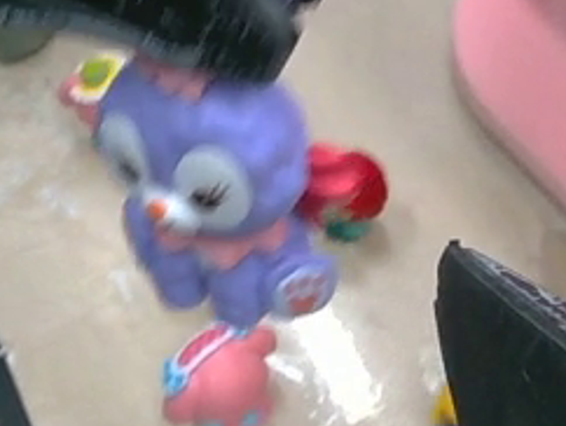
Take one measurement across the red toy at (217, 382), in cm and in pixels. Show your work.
Actual size ~ 4.5 cm
Opposite edges: (164, 379), (269, 385)
Apparent size = sqrt((269 - 164)**2 + (385 - 379)**2) = 105 px
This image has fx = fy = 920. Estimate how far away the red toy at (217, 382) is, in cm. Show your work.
Depth = focal length * actual size / apparent size = 920 * 4.5 / 105 = 39.4 cm
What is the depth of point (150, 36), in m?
0.12
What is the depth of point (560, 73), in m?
0.47
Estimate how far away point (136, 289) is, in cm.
46.9
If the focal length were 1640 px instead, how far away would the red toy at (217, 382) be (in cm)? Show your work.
Depth = focal length * actual size / apparent size = 1640 * 4.5 / 105 = 70.3 cm
